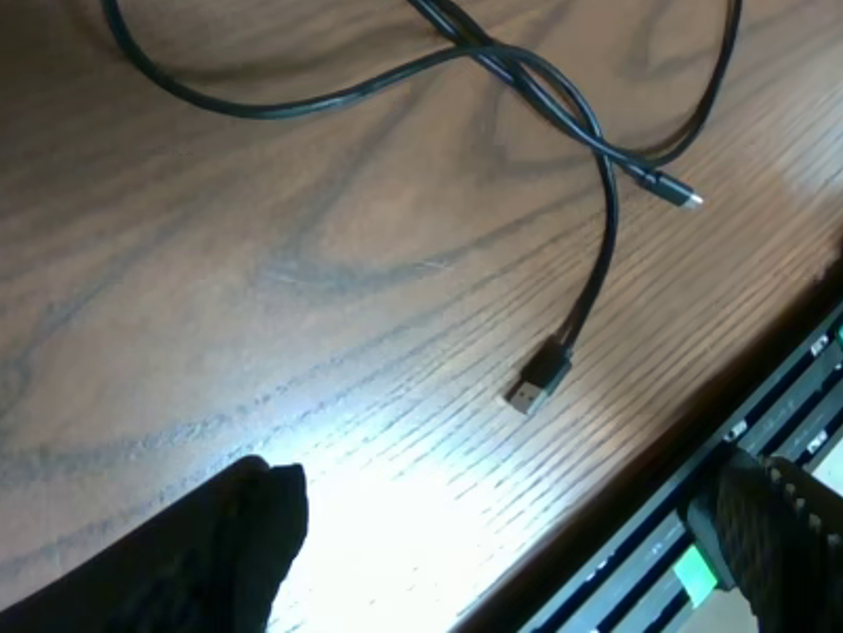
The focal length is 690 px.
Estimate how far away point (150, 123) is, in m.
0.242
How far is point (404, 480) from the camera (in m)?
0.277
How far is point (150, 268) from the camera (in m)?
0.240
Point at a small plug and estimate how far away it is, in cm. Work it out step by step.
Pixel: (545, 369)
Edges: (515, 409), (563, 345)
Apparent span = √((563 − 515)² + (409 − 345)²) = 80 px
Actual span ≈ 3.6 cm
Distance from the camera = focal length × actual span / apparent span = 690 × 3.6 / 80 = 31.1 cm
